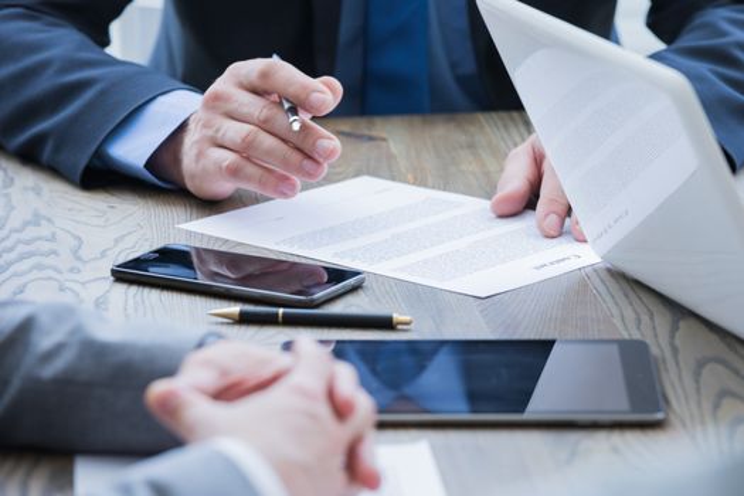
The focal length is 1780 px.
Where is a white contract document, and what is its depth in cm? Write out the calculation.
Position in the image: (404, 235)
Edges: (183, 224), (597, 258)
Size in the image = sqrt((597 - 183)^2 + (258 - 224)^2) = 415 px
Actual size ≈ 30.6 cm
Distance = focal length * actual size / size in the image = 1780 * 30.6 / 415 = 131.2 cm
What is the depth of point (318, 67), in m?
1.812
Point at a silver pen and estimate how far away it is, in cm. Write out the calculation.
Position in the image: (289, 108)
Edges: (274, 54), (296, 131)
Size in the image = sqrt((296 - 274)^2 + (131 - 54)^2) = 80 px
Actual size ≈ 6.1 cm
Distance = focal length * actual size / size in the image = 1780 * 6.1 / 80 = 135.7 cm
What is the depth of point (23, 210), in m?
1.379
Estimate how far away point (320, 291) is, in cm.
117.6
